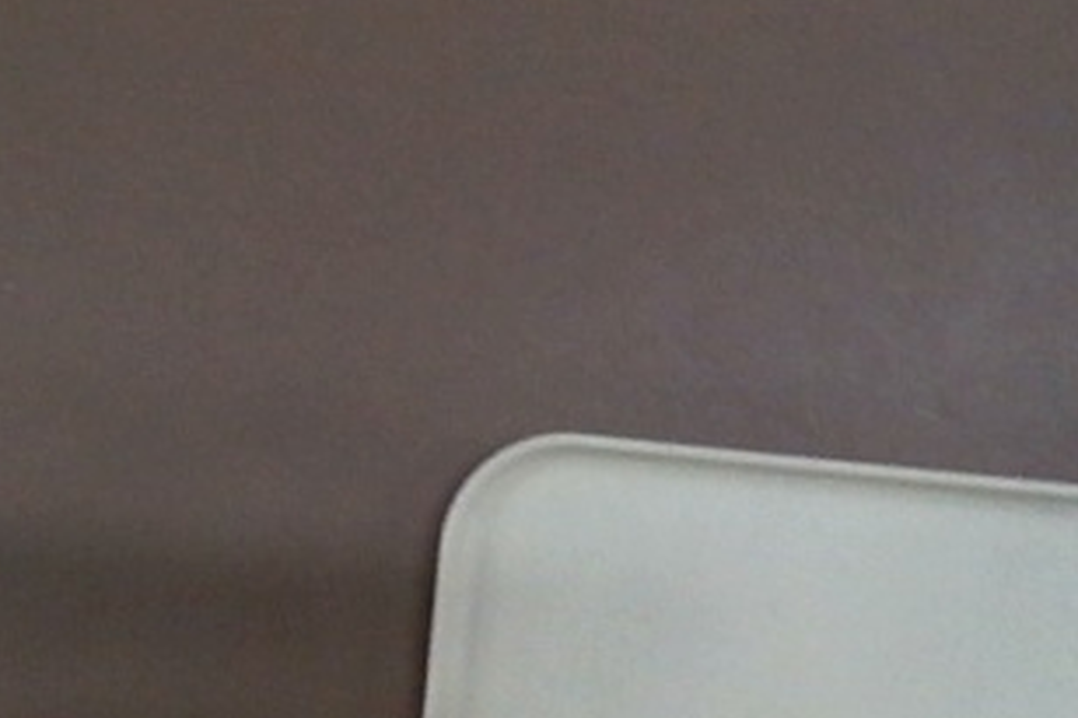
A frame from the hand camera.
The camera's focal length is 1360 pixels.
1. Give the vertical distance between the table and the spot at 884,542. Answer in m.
Its height is 0.000 m.
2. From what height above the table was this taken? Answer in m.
The camera is at 0.378 m.
